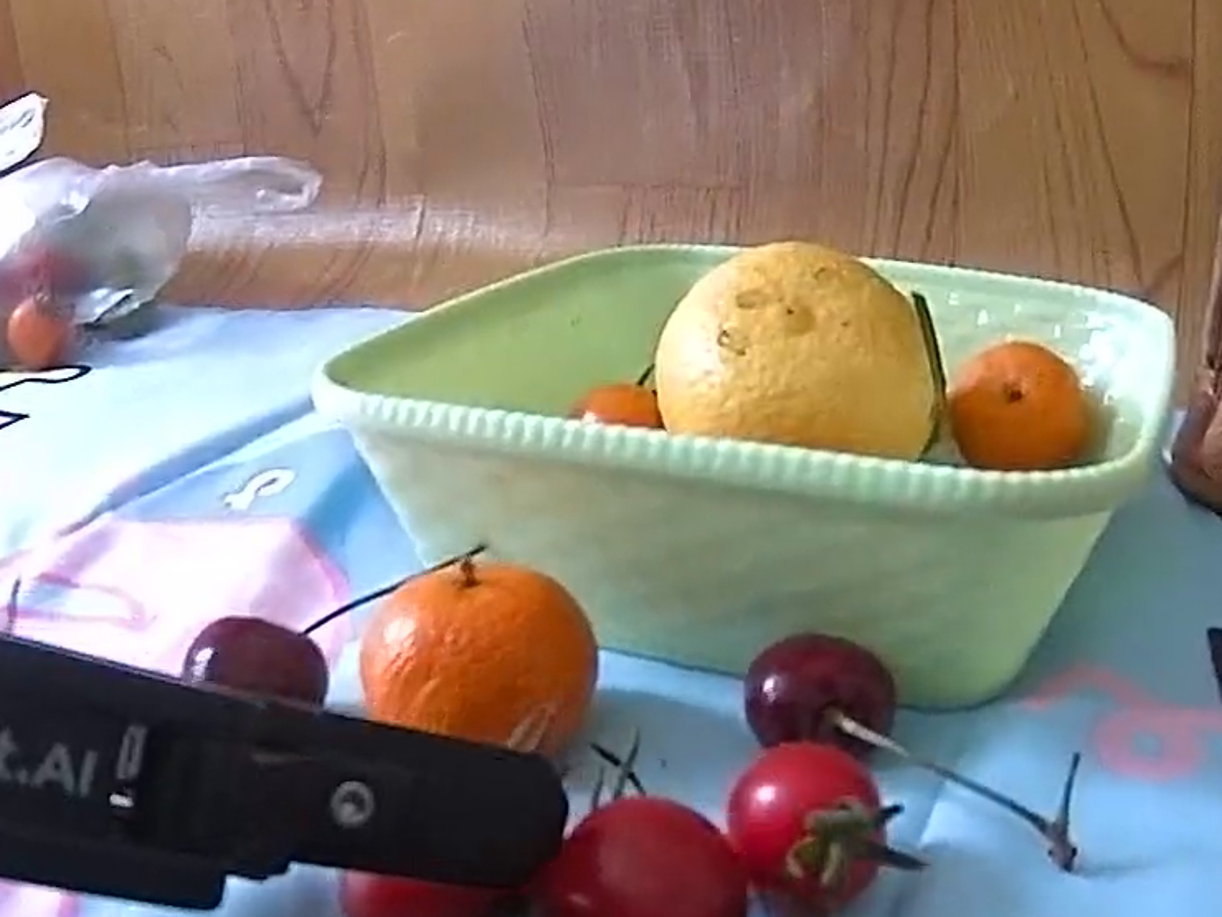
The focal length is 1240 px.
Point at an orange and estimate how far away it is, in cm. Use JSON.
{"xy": [479, 648], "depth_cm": 20.6}
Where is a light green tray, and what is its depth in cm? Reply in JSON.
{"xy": [699, 551], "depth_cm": 22.1}
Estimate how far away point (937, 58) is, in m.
0.420
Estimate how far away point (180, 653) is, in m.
0.259
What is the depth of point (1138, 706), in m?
0.228
